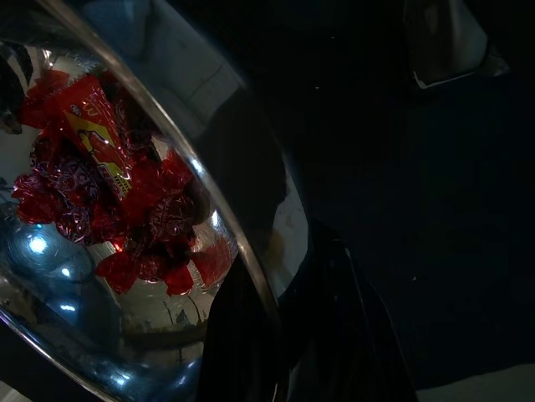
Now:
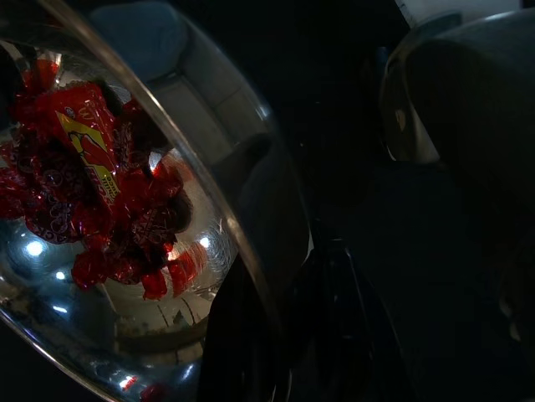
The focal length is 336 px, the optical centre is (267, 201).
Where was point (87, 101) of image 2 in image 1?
moved
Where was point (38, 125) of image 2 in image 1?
moved
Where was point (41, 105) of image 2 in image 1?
moved
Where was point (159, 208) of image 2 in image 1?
moved
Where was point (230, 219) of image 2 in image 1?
moved
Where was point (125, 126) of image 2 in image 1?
moved
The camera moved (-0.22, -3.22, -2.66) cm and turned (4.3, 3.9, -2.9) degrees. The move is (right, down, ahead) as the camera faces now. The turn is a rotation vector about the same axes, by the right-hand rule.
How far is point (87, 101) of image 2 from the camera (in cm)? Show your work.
Same point in image 1: it moved, so can't triangulate
Estimated depth: about 13.2 cm
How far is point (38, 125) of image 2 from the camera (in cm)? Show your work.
Same point in image 1: it moved, so can't triangulate
Estimated depth: about 14.8 cm
